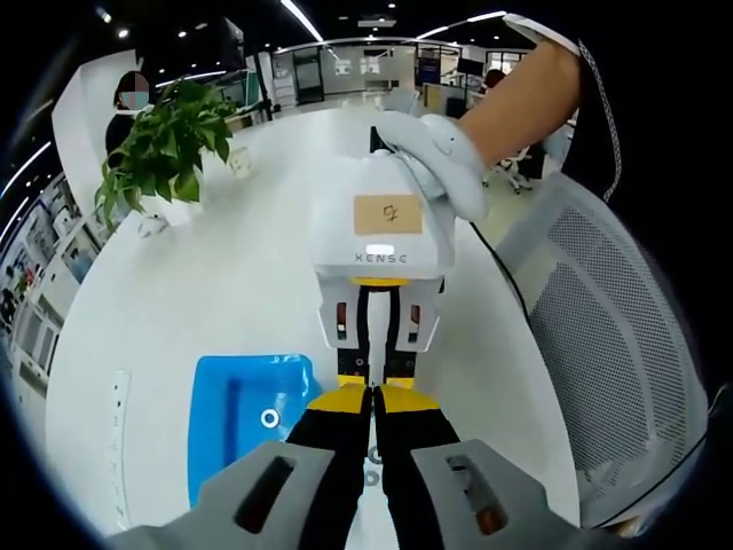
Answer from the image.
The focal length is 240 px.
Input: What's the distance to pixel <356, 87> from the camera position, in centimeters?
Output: 436.5 cm
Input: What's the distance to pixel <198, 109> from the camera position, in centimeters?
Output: 30.9 cm
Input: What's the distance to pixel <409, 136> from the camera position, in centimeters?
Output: 8.5 cm
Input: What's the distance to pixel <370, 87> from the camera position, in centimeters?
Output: 434.3 cm
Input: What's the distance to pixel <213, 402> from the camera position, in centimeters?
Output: 17.9 cm
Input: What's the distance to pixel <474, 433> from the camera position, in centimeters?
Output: 17.8 cm
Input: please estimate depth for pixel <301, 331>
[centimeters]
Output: 26.5 cm
